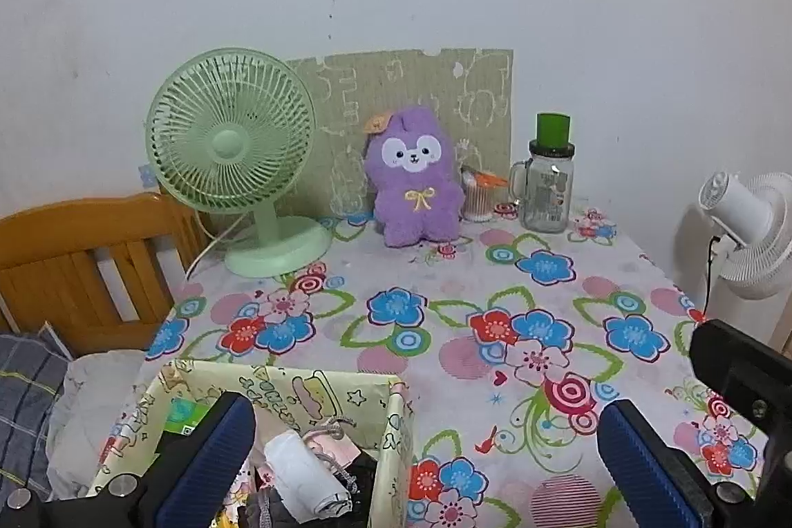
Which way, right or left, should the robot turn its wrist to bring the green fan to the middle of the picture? left
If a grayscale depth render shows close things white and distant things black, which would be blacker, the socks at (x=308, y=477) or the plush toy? the plush toy
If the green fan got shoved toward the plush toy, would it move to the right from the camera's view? yes
